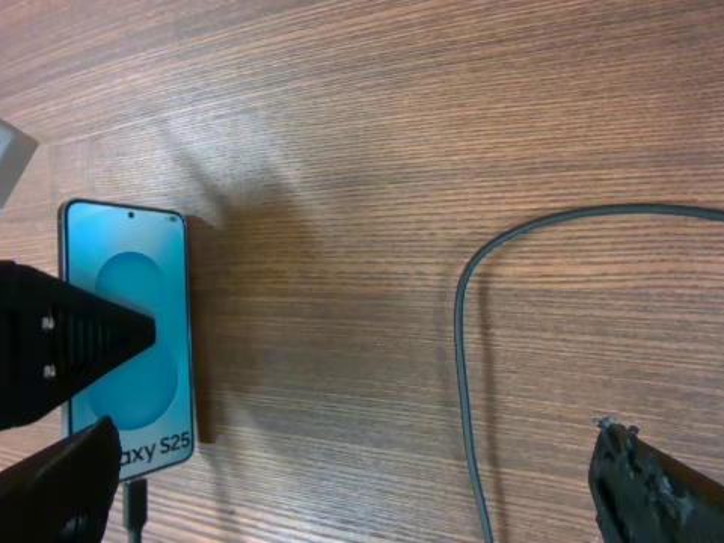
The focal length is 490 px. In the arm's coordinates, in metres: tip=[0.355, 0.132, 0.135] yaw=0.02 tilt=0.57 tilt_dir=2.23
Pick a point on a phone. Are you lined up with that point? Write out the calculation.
Phone: at (124, 261)
Where the gripper would land: (467, 351)
Gap right in the picture ≈ -0.162 m
Gap up in the picture ≈ 0.042 m
Picture right, in the arm's axes = (cos(yaw), sin(yaw)) = (cos(0.02), sin(0.02)) = (1.000, 0.020)
Picture up, in the arm's axes = (-sin(yaw), cos(yaw)) = (-0.020, 1.000)
Move = gap right × picture right + gap up × picture up = -0.162 × (1.000, 0.020) + 0.042 × (-0.020, 1.000) = (-0.163, 0.039) m
Target = tip + move = (0.355, 0.132) + (-0.163, 0.039) = (0.192, 0.171) m
Length of the move = √((-0.163)² + 0.039²) = 0.168 m
Lined up (within 0.02 m)? 0.168 ≥ 0.02, so no
